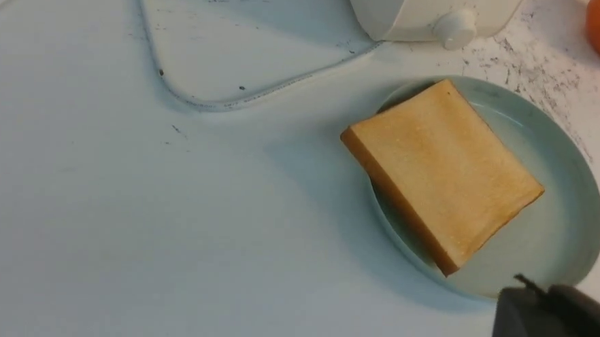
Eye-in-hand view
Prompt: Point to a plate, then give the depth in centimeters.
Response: 567,210, 47 cm

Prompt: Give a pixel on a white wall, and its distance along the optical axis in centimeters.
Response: White wall not visible

